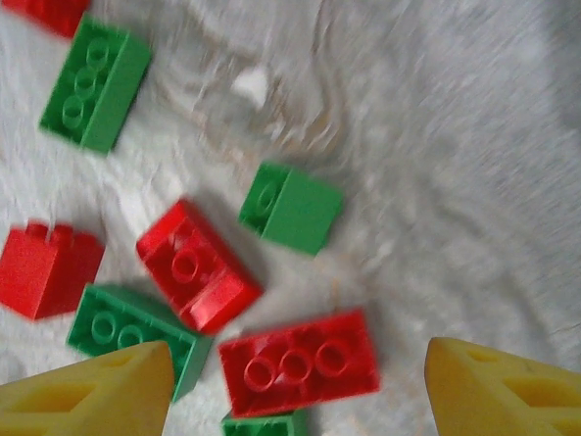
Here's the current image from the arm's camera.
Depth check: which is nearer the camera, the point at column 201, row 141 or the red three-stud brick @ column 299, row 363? The red three-stud brick @ column 299, row 363.
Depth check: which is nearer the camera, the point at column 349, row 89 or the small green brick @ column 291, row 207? The small green brick @ column 291, row 207.
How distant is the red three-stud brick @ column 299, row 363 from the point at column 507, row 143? Approximately 13 centimetres.
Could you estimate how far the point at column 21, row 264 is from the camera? Approximately 19 centimetres.
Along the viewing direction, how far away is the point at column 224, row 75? Approximately 20 centimetres.
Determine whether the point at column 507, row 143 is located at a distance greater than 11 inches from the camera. Nope.
